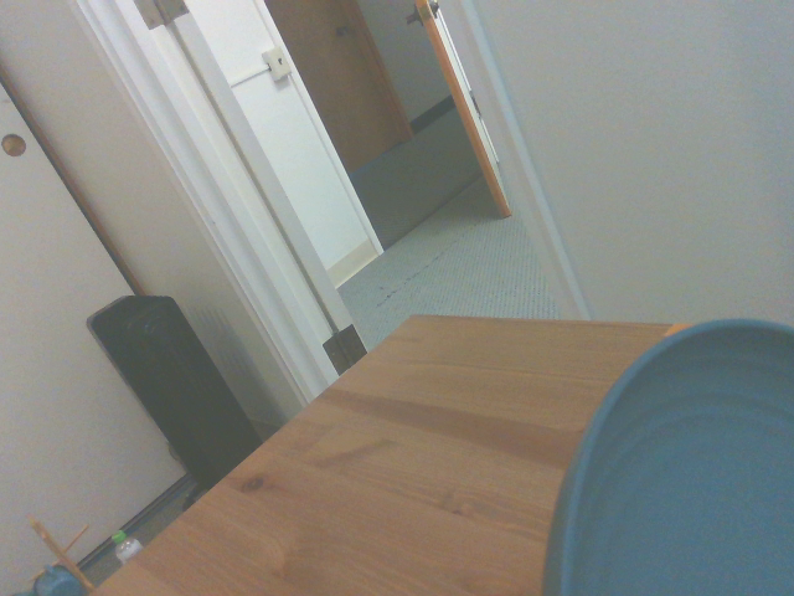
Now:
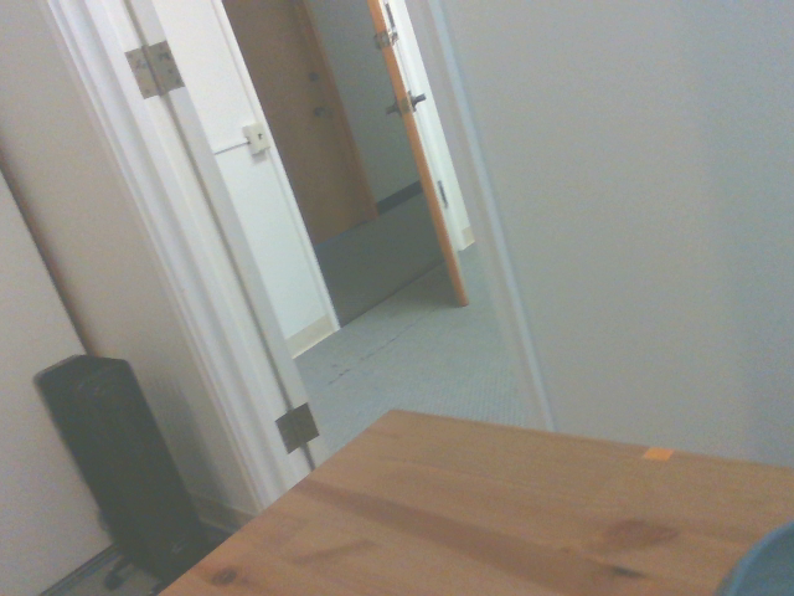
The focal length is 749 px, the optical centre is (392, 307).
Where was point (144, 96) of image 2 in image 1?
[149, 26]
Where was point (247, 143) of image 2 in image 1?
[268, 70]
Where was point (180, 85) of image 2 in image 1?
[184, 11]
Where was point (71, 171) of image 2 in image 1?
[93, 114]
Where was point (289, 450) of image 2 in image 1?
[340, 371]
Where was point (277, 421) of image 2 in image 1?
[324, 344]
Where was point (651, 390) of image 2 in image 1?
[687, 274]
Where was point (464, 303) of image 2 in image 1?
[507, 214]
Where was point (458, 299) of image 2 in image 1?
[500, 211]
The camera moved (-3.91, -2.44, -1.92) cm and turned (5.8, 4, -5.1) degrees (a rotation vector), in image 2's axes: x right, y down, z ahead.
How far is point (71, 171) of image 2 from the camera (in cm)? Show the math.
Match in image 1: (93, 114)
Lens distortion: small
Without the rotation = (93, 114) rotated by (-5.8, -4, 5.1) degrees = (54, 160)
Disparity in x = 54 - 71 = -17 px
Pixels from centre = 54 - 392 = -338 px
Depth = (focal length × move right - pixels from centre × move ahead) / disparity = (749 × (-3.91) - (-338) × (-1.92)) / (-17) = (-2928.59 - 648.96) / (-17) = -3577.55 / (-17) = 210.4 cm
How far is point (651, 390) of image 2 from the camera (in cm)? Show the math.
Match in image 1: (687, 274)
Lens distortion: small
Without the rotation = (687, 274) rotated by (-5.8, -4, 5.1) degrees = (627, 373)
Disparity in x = 627 - 651 = -24 px
Pixels from centre = 627 - 392 = 235 px
Depth = (focal length × move right - pixels from centre × move ahead) / disparity = (749 × (-3.91) - 235 × (-1.92)) / (-24) = (-2928.59 - (-451.2)) / (-24) = -2477.39 / (-24) = 103.2 cm
